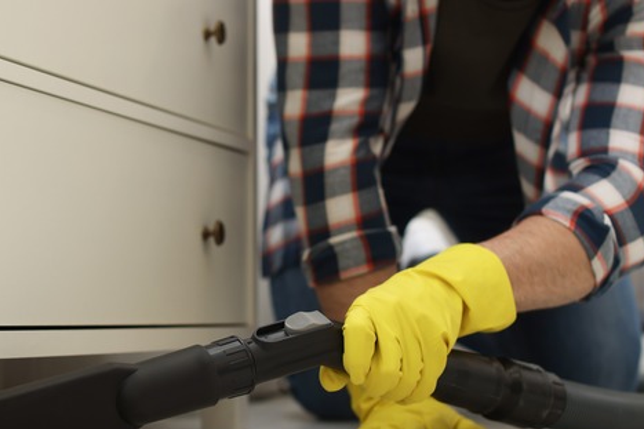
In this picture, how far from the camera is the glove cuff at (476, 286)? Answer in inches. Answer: 64.0 in.
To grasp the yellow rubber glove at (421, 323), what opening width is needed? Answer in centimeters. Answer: 9.8 cm.
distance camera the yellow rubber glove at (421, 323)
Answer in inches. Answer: 61.4 in.
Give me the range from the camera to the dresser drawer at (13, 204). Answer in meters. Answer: 1.631 m.
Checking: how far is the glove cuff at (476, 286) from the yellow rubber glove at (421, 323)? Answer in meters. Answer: 0.097 m.
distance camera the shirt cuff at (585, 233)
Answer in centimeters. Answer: 171.5 cm.
